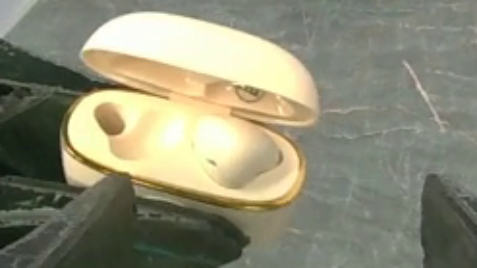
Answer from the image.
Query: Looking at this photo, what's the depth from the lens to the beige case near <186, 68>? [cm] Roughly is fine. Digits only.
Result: 16
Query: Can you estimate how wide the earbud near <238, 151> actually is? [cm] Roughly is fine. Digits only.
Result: 2
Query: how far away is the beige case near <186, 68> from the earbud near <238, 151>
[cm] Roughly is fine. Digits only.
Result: 2
